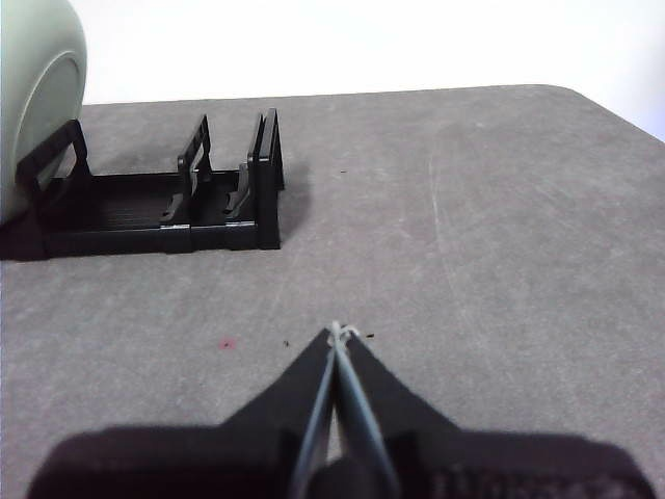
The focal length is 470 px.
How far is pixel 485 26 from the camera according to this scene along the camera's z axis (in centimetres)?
67.5

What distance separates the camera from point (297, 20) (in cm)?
65.5

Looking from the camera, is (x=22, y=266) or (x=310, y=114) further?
(x=310, y=114)

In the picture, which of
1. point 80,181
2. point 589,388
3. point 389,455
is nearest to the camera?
point 389,455

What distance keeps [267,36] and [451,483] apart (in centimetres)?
70.2

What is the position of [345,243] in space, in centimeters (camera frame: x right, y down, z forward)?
(0.4, -0.3, 38.3)

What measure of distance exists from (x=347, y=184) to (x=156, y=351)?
255mm

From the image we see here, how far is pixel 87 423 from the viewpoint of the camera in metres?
0.24

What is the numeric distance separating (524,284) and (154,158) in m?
0.42

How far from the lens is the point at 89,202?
0.43 meters

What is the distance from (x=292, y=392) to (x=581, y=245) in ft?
1.13

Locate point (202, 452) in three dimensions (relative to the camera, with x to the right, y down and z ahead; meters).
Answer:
(-0.016, 0.023, 0.054)

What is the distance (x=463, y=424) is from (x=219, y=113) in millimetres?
559

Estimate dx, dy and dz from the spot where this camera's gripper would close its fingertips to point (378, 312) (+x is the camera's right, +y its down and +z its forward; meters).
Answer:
(0.025, 0.017, 0.179)

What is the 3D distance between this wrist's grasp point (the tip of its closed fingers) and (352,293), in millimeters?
197

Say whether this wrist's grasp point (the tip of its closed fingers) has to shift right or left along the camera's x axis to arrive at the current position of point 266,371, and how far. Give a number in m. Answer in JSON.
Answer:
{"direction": "left", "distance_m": 0.043}

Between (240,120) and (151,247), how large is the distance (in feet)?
1.05

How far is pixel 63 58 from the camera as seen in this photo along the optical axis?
1.147 ft

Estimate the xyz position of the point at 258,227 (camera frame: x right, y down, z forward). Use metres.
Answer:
(-0.066, -0.017, 0.371)

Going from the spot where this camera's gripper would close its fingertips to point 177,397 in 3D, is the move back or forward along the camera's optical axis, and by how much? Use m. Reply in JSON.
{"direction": "forward", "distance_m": 0.124}

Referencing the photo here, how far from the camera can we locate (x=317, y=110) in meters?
0.67

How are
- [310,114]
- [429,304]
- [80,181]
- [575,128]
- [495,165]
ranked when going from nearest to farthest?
1. [429,304]
2. [80,181]
3. [495,165]
4. [575,128]
5. [310,114]

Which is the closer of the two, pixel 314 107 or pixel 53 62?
pixel 53 62

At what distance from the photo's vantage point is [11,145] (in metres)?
0.32

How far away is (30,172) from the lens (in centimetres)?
34.5

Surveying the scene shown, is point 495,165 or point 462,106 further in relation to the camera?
point 462,106

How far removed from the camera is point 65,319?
1.023 feet
